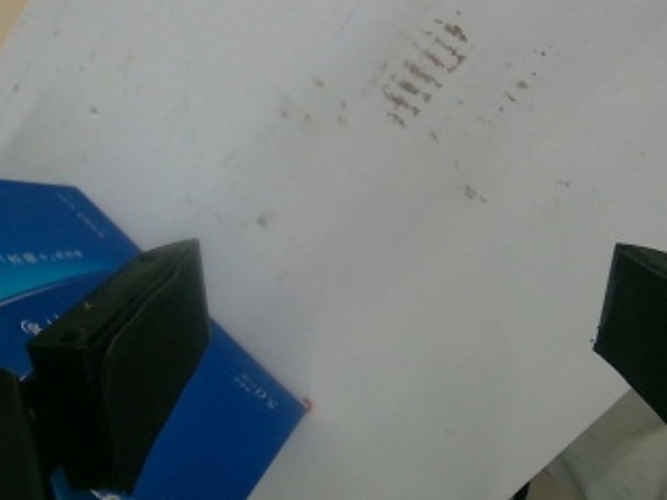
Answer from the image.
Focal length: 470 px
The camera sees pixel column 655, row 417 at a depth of 41.3 centimetres.
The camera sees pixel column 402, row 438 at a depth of 32.7 centimetres.
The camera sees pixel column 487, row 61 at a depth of 29.2 centimetres.
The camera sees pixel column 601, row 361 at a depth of 29.4 centimetres.
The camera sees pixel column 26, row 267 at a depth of 25.4 centimetres.
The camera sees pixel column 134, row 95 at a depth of 34.6 centimetres.
